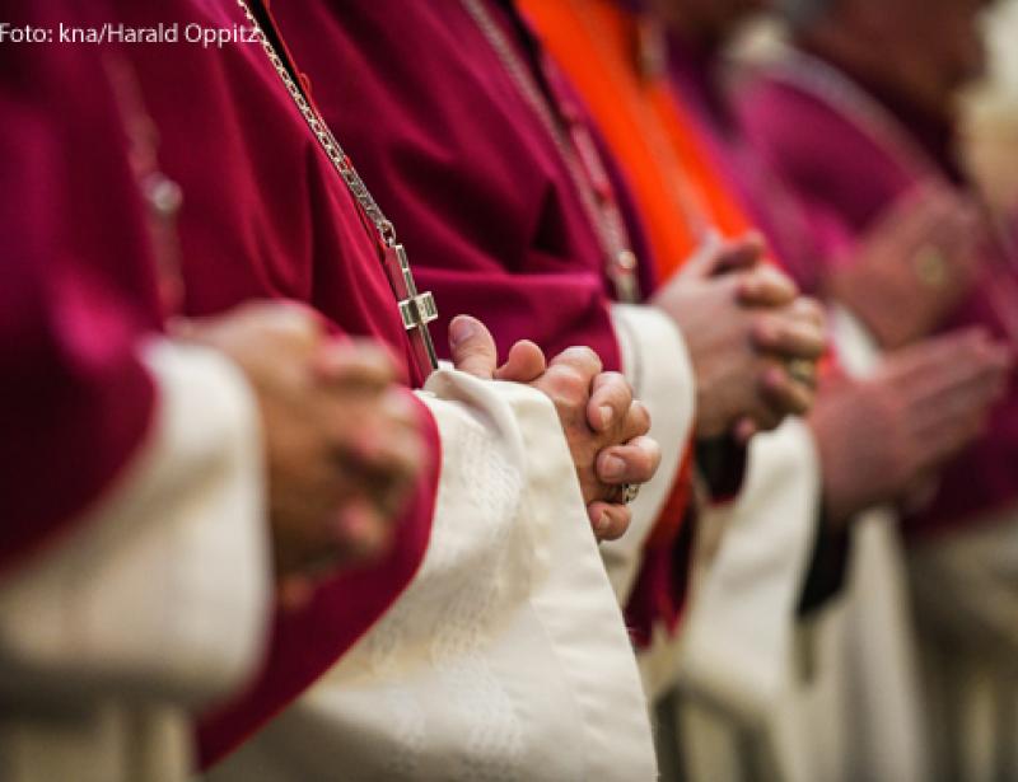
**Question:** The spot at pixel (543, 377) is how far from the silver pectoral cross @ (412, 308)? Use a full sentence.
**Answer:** The Euclidean distance from the silver pectoral cross @ (412, 308) to the spot at pixel (543, 377) measures 72 millimetres.

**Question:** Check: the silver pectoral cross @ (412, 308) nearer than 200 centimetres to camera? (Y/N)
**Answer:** Y.

